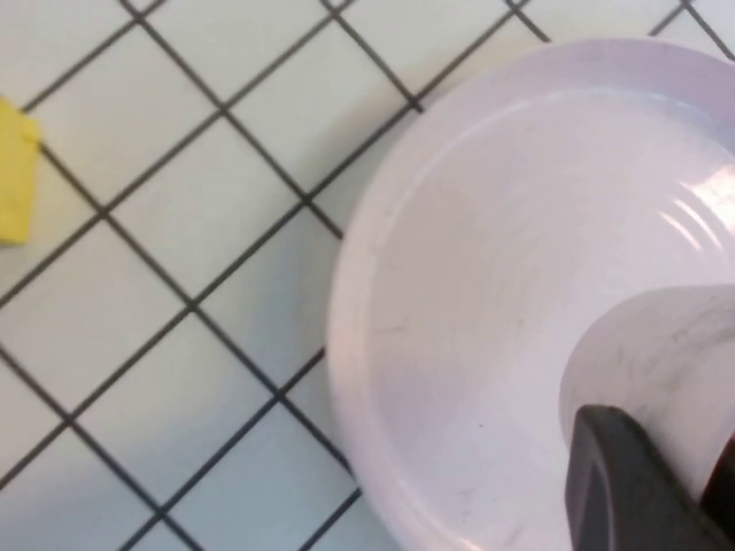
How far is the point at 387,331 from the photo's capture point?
250mm

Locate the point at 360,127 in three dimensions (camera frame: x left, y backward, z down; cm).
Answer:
(0.4, -26.5, -5.9)

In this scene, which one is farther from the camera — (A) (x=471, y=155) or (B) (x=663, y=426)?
(A) (x=471, y=155)

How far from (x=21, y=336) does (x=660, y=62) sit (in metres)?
0.247

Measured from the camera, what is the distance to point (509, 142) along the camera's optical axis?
262 mm

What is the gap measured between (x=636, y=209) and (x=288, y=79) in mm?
140

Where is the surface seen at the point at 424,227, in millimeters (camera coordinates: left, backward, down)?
(-20, -255, -20)

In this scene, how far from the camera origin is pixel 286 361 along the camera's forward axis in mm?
253

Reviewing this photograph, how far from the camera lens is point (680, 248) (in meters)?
0.268

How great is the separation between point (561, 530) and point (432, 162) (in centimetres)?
14.0

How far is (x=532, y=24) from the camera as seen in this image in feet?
0.917

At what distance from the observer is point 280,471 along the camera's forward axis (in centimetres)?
24.9

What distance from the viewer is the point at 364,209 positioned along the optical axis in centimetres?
24.8

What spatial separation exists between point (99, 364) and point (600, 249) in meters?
0.185

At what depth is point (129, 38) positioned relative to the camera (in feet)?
0.834

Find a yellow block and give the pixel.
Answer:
[15, 172]
